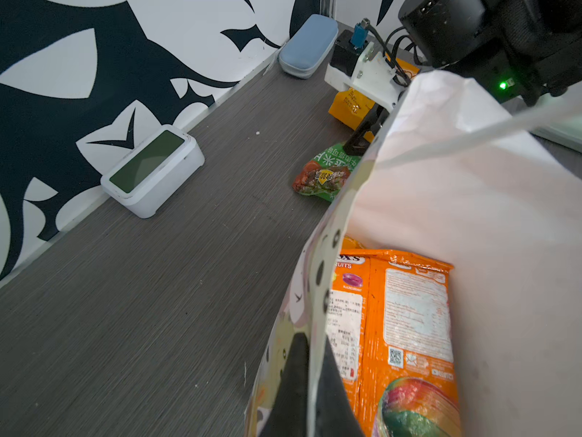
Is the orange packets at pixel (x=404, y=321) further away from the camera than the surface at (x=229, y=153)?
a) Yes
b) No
b
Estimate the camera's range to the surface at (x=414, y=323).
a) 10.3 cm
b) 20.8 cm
b
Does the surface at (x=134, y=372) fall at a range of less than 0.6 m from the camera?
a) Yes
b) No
a
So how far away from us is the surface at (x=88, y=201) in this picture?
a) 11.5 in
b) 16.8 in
b
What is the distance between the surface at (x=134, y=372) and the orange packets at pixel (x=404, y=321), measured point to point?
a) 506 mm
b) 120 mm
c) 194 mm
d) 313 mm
d
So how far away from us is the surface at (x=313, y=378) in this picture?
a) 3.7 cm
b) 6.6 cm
b
